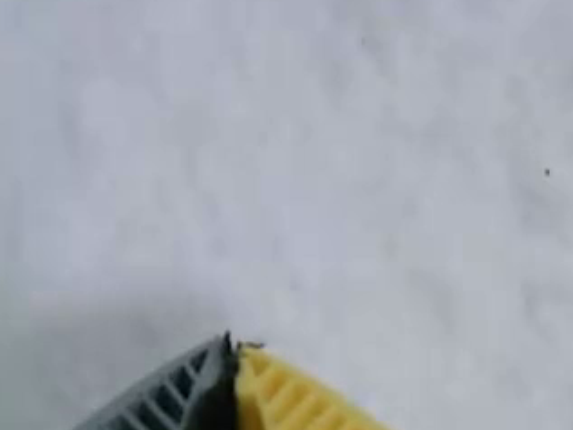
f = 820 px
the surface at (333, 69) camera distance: 0.137 metres
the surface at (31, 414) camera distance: 0.133 metres
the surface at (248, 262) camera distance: 0.135 metres
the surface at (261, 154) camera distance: 0.136 metres
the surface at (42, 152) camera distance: 0.137 metres
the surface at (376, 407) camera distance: 0.133 metres
